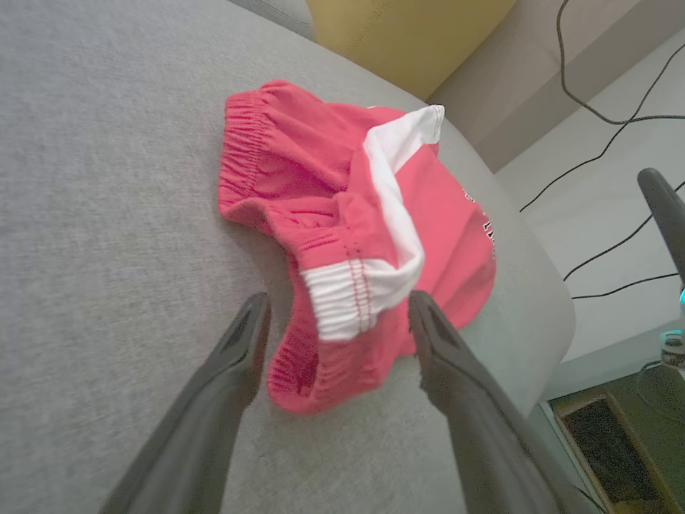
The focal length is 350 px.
Weighing point x=655, y=147 against point x=342, y=235 for camera distance, the nearer is point x=342, y=235.
From the lens, point x=526, y=271 is about 0.485 m away.
Measured from the camera, point x=96, y=475 is 0.094 m away.
Point x=94, y=138 sits 0.145 m from the camera.
The additional distance from the camera to point x=378, y=396, beyond point x=228, y=261, is 0.026 m.
